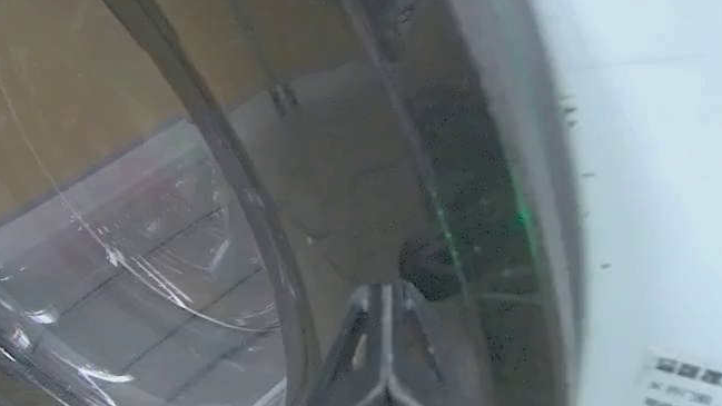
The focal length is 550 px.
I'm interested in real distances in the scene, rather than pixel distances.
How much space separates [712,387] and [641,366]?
1.8 centimetres

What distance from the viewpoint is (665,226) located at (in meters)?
0.12

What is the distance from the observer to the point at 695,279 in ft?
0.40

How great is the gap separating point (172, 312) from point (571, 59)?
30.2cm

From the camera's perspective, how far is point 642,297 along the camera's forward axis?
130 millimetres

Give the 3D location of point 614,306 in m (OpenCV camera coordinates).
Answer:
(0.065, 0.026, 0.135)

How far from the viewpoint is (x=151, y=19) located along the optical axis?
12.2cm

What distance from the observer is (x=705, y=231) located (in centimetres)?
11.6

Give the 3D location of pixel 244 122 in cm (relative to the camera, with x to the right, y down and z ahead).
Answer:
(-2.4, -1.7, 11.8)

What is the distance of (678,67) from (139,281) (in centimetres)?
34.0

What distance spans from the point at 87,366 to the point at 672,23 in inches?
14.57

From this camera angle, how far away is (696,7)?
99 millimetres

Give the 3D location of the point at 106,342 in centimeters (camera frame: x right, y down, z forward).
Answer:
(-16.9, 9.2, 35.6)

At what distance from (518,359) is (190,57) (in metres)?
0.09

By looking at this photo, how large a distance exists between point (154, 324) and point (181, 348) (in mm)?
29

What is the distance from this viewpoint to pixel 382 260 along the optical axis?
11.3cm

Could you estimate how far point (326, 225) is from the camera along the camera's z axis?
0.12 metres

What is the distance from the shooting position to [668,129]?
0.362ft
